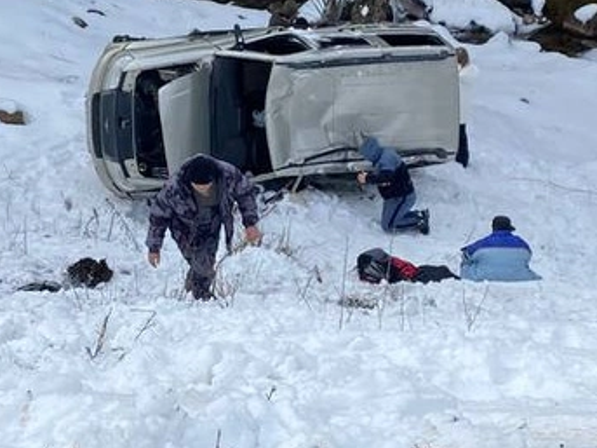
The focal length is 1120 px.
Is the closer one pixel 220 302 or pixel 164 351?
pixel 164 351

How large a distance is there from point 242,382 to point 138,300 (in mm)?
2534

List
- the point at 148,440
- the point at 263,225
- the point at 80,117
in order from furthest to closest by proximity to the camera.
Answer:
the point at 80,117 > the point at 263,225 > the point at 148,440

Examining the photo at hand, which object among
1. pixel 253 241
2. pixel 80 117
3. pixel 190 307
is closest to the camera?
pixel 190 307

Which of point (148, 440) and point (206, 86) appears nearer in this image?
point (148, 440)

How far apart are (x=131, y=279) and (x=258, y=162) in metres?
2.94

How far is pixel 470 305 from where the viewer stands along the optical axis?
26.0 feet

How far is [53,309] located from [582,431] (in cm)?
316

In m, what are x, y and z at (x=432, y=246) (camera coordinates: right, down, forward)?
(1.35, 0.22, 11.77)

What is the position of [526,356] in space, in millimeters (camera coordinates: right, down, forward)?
(1129, 652, 5862)

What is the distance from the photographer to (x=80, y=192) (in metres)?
12.1

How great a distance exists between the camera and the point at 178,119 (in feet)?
37.6

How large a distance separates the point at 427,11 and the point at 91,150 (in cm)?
1327

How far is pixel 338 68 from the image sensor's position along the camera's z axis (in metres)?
11.5

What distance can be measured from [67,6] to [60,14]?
2.22 feet

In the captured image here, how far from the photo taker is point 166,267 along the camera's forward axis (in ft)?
32.0

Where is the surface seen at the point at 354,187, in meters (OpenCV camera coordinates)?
(0.61, -0.42, 12.77)

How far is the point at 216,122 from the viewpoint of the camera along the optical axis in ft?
38.2

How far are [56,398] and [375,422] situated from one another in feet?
4.20

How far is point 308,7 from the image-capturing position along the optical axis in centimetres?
2188

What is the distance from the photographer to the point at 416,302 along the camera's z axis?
317 inches

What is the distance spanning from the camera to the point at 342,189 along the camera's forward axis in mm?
12661
